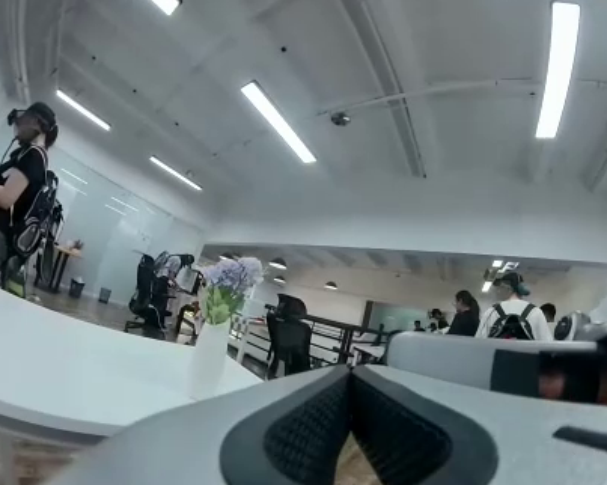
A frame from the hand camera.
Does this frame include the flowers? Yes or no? yes
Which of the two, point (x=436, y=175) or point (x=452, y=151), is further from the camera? point (x=436, y=175)
